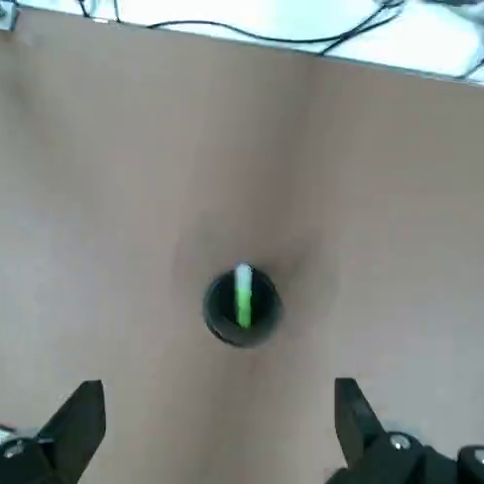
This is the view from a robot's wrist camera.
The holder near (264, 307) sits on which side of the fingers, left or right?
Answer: Right for the holder near (264, 307).
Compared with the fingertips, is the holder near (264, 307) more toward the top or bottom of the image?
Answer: The holder near (264, 307) is closer to the top edge than the fingertips.
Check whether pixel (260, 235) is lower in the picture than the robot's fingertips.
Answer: No.
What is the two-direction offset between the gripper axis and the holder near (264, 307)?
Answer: Move 3.3 centimetres right and 6.4 centimetres down.
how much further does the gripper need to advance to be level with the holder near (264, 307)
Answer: Roughly 33.1 centimetres ahead of the tips.
